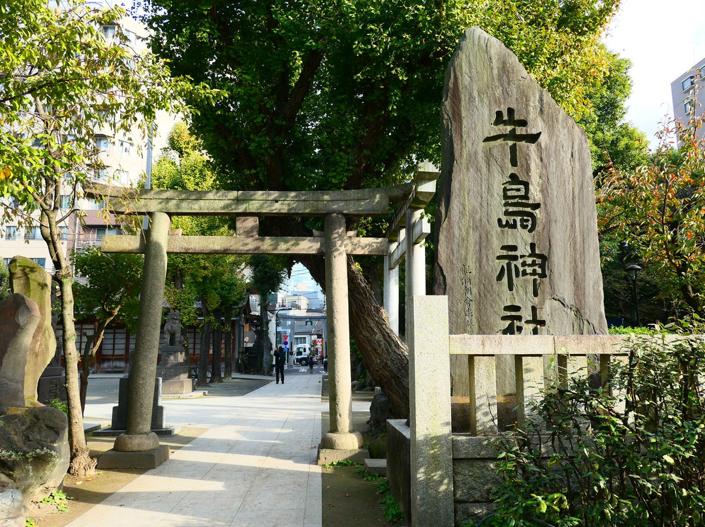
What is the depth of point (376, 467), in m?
7.027
